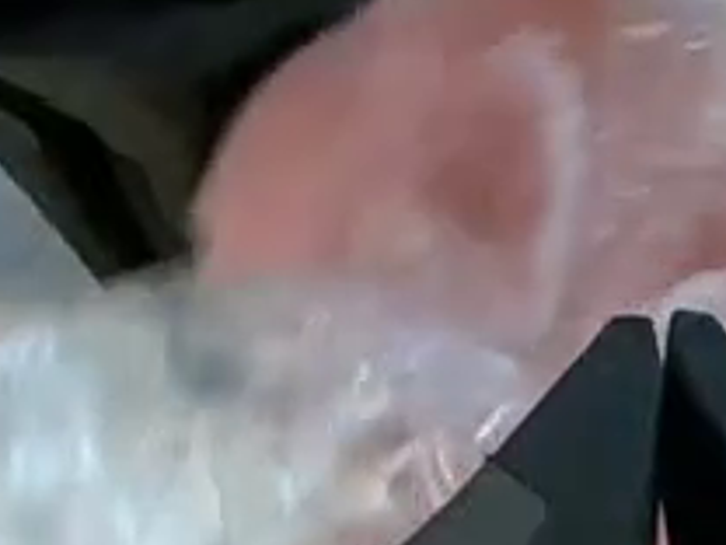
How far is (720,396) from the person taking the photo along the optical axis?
8.5cm

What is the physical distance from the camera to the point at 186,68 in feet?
0.512

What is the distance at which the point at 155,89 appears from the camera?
6.18 inches

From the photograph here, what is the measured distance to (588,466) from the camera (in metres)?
0.074

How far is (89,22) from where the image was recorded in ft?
0.515

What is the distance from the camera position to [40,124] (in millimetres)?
167

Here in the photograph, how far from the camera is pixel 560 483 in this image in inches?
2.83

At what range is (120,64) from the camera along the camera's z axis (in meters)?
0.155
